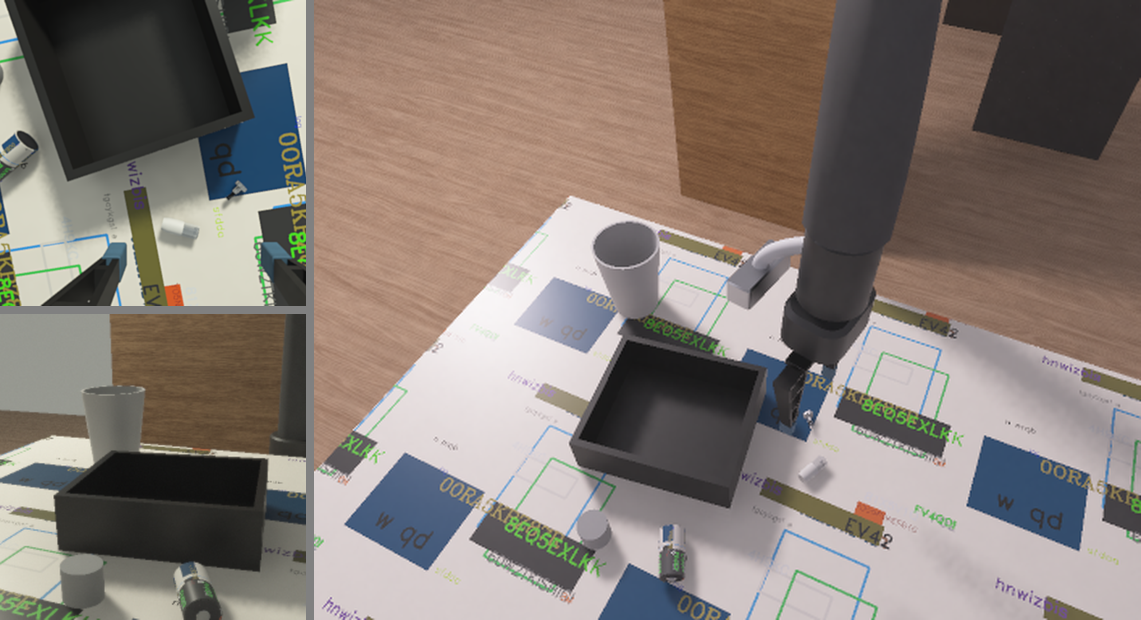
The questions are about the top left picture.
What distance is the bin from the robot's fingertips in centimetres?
Approximately 17.8 cm.
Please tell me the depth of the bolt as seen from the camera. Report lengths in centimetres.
Roughly 24.6 cm.
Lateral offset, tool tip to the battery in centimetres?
Looks like 16.3 cm to the left.
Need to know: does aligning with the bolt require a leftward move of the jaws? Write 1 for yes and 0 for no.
0
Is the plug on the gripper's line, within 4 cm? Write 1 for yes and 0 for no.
1
